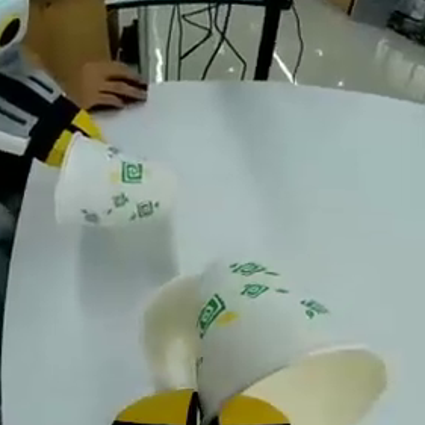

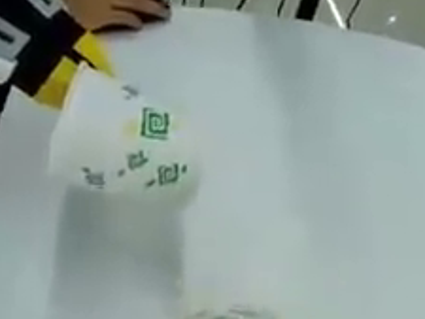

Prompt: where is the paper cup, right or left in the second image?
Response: Left

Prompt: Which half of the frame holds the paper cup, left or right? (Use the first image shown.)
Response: Left

